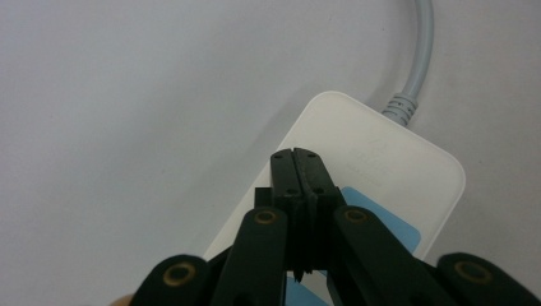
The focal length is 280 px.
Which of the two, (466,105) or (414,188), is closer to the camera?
(414,188)

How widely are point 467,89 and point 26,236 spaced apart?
0.253 metres

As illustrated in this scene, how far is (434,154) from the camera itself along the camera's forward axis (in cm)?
11.1

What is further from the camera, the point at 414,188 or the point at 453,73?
the point at 453,73

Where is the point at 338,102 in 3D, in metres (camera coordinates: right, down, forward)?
(0.030, -0.022, 0.120)

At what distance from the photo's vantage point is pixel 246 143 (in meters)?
0.151

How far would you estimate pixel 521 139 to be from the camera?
13.4 centimetres

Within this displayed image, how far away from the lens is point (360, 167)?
0.114 m

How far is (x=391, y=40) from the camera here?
0.500 ft

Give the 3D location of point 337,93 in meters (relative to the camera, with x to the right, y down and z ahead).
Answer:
(0.029, -0.026, 0.121)

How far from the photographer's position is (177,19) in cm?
17.2

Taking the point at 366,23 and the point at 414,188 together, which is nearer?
the point at 414,188

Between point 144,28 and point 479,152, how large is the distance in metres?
0.202

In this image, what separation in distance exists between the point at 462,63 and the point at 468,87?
14 mm

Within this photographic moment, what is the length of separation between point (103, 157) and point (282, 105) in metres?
0.107

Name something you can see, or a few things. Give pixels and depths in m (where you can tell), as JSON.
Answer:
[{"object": "power strip", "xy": [384, 156], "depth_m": 0.113}, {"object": "cable", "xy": [422, 58]}]

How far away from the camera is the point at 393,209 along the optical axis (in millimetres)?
109

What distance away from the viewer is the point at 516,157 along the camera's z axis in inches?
5.21
